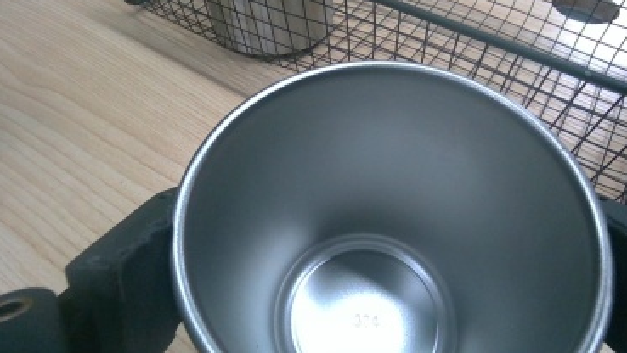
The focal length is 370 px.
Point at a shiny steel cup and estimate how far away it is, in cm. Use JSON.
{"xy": [391, 255], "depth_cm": 11.9}
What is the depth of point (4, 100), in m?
0.24
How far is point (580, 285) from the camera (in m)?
0.07
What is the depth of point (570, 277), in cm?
7.1
